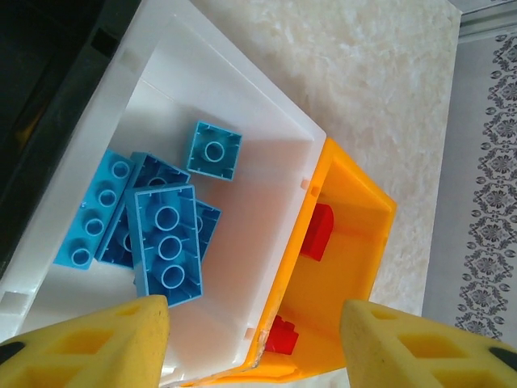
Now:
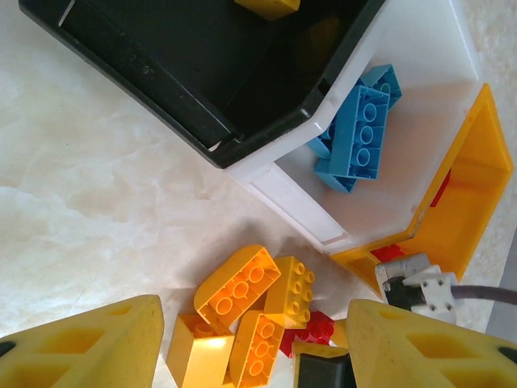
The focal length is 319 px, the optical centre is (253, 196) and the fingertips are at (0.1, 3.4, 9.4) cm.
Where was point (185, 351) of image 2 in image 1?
out of view
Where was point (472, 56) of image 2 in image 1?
[294, 116]
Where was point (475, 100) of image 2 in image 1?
[316, 165]
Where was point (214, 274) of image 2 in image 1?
out of view
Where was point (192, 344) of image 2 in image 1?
out of view
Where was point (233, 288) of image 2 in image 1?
out of view
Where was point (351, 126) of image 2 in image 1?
[139, 244]
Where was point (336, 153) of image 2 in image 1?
[137, 276]
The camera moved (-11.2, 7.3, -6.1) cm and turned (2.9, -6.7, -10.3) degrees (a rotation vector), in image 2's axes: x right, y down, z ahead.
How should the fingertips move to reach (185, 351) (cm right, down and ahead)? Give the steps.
Same point in image 1: out of view, so can't triangulate
Estimated depth ~ 21.0 cm
Right of the camera = (x - centre x) * depth / focal length = (185 - 253) * 21.0 / 319 = -4.5 cm
Down from the camera = (y - centre y) * depth / focal length = (351 - 196) * 21.0 / 319 = 10.2 cm
Offset = (right, down, depth) - fingertips = (-4.5, 10.2, 21.0) - (0.1, 3.4, 9.4) = (-4.6, 6.8, 11.6) cm
Between the fingers? no
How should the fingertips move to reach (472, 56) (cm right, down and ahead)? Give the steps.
Same point in image 1: (294, 116)
Lens distortion: small
Corrected for the turn = (294, 116) rotated by (-2.9, 6.7, 10.3) degrees = (344, 143)
Shift in x = 344 - 472 = -128 px
Pixels from centre = 344 - 253 = 91 px
Depth = (focal length * move right - pixels from centre * move ahead) / shift = (319 * (-11.2) - 91 * (-6.1)) / (-128) = (-3572.8 - (-555.1)) / (-128) = -3017.7 / (-128) = 23.6 cm
Right of the camera ~ 16.5 cm
Down from the camera ~ -10.5 cm
Offset = (right, down, depth) - fingertips = (16.5, -10.5, 23.6) - (0.1, 3.4, 9.4) = (16.4, -13.9, 14.2) cm
Between the fingers? no
